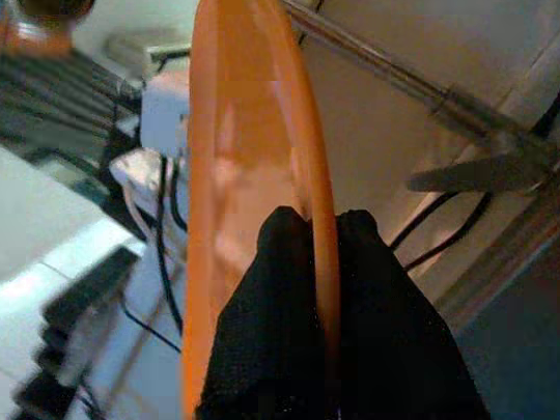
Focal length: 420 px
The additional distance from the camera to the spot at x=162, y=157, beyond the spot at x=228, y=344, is 33.9 centimetres.
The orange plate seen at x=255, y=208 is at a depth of 18.3 centimetres.
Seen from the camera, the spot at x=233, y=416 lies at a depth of 5.7 centimetres.
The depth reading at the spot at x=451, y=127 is 27.4 centimetres.
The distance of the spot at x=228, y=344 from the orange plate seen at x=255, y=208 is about 12.2 centimetres.
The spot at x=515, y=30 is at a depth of 28.9 centimetres.
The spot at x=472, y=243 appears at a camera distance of 31.8 centimetres.
